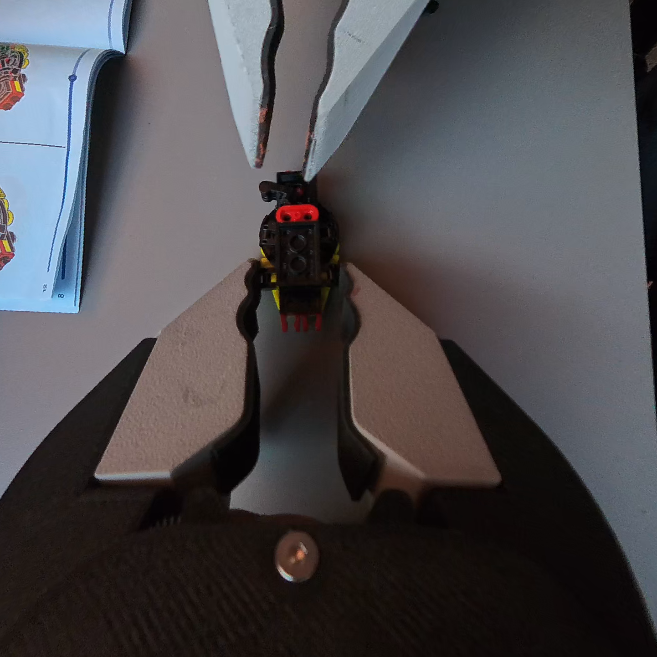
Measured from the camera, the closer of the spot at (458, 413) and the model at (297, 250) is the spot at (458, 413).
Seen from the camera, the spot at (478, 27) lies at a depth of 18.2 cm.
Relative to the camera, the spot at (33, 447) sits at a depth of 13.3 cm.
